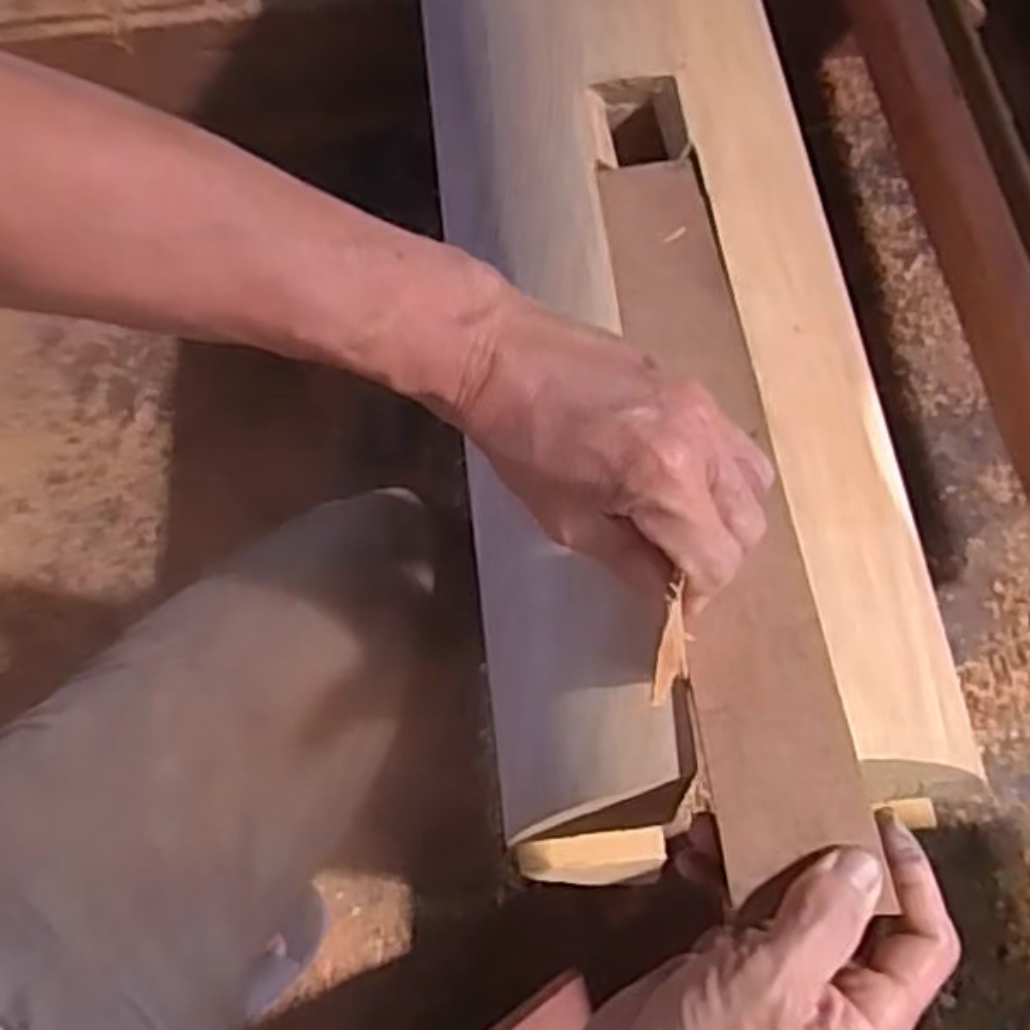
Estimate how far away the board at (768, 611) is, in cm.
45.6
